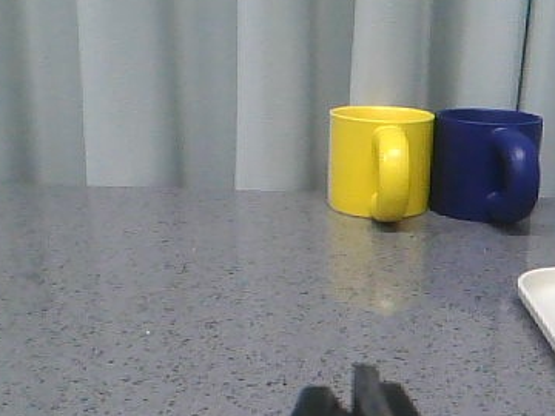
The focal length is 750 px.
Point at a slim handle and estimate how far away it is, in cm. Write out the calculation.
Position in the image: (389, 204)
Edges: (388, 221), (394, 127)
Size in the image = √((394 - 388)² + (221 - 127)²) = 94 px
True size ≈ 7.2 cm
Distance = focal length · true size / size in the image = 750 · 7.2 / 94 = 57.4 cm
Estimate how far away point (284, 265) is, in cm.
50.1
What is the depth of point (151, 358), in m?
0.367
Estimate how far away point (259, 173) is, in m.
0.698
